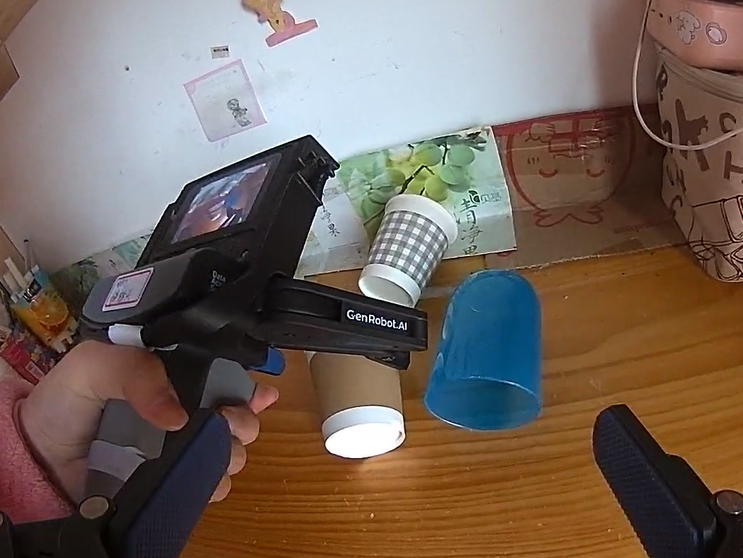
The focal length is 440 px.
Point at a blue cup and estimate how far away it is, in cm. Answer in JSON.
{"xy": [479, 364], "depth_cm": 24.7}
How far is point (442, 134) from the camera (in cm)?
38.3
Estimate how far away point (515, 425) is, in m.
0.269
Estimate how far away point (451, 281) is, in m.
0.394
